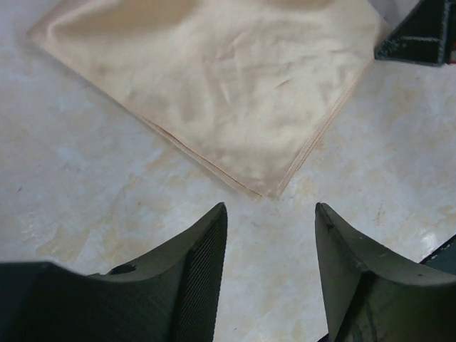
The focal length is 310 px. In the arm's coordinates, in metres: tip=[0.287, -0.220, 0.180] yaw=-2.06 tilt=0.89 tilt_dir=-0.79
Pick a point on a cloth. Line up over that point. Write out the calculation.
Cloth: pixel (234, 71)
Going straight down, the gripper lands at: (213, 184)
Offset right in the image ≈ 0.019 m
Offset up in the image ≈ 0.111 m
Image right, in the arm's axes = (cos(yaw), sin(yaw)) = (cos(-2.06), sin(-2.06)) = (-0.470, -0.883)
Image up, in the arm's axes = (-sin(yaw), cos(yaw)) = (0.883, -0.470)
Move = offset right * image right + offset up * image up = 0.019 * (-0.470, -0.883) + 0.111 * (0.883, -0.470) = (0.089, -0.069) m
Target = tip + move = (0.287, -0.220) + (0.089, -0.069) = (0.376, -0.289) m
Distance to move = sqrt(0.089^2 + (-0.069)^2) = 0.113 m
Lined up to begin with (within 0.02 m)? 0.113 >= 0.02, so no
